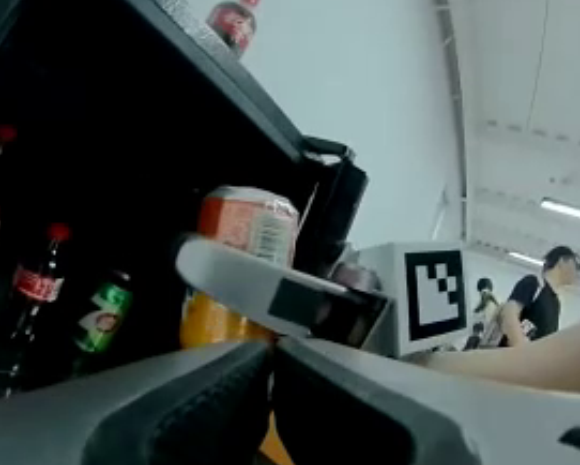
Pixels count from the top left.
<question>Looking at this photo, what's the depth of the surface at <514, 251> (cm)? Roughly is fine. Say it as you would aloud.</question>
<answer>five hundred thirty-one centimetres</answer>
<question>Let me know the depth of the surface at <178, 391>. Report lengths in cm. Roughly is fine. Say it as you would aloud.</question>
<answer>eight centimetres</answer>
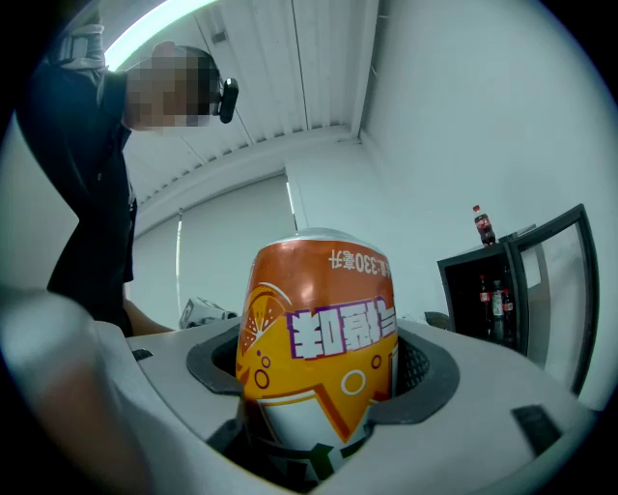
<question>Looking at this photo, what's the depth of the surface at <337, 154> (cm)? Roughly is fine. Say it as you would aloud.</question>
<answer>one hundred sixty centimetres</answer>
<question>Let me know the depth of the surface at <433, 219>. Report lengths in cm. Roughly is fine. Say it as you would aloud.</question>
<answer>ninety-three centimetres</answer>
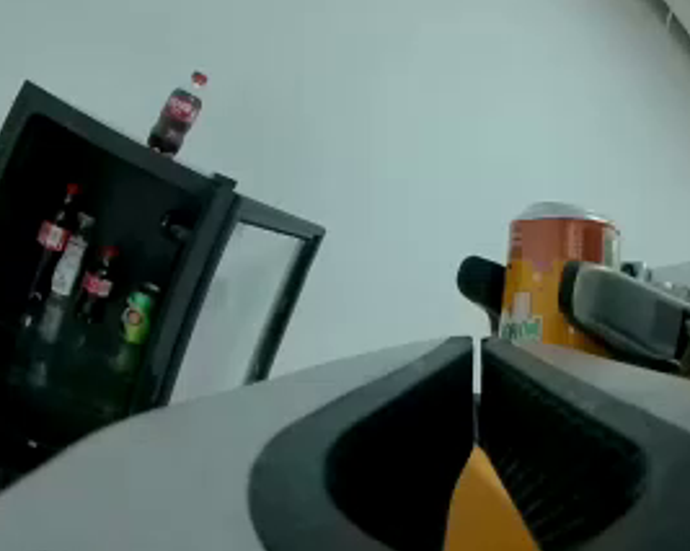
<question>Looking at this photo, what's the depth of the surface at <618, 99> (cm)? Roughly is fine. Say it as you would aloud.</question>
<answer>one hundred thirty-eight centimetres</answer>
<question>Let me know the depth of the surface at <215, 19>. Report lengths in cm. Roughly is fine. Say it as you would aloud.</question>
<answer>ninety-one centimetres</answer>
